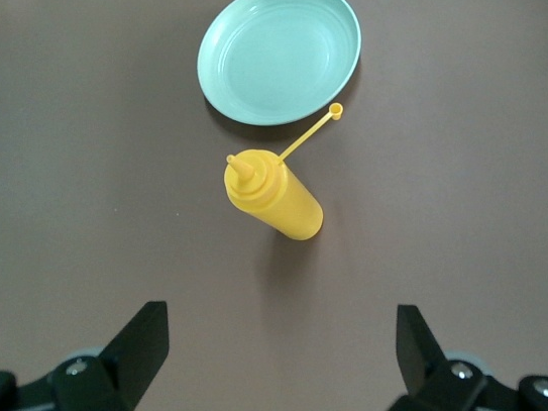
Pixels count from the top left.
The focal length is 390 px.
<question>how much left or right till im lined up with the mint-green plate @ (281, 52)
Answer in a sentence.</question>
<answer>My estimate is 0.023m left.</answer>
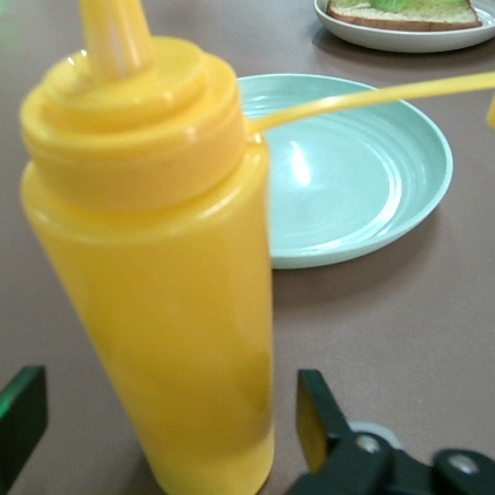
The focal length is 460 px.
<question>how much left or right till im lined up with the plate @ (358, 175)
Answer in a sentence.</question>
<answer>My estimate is 0.107m right.</answer>
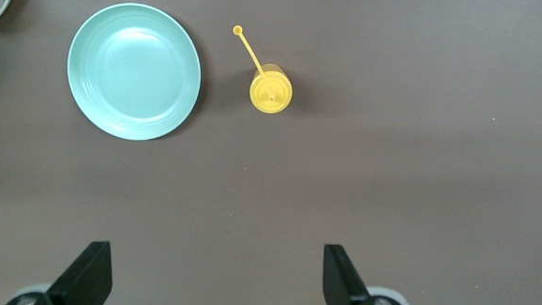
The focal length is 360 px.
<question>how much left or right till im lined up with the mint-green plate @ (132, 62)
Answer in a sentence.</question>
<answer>My estimate is 0.154m left.</answer>
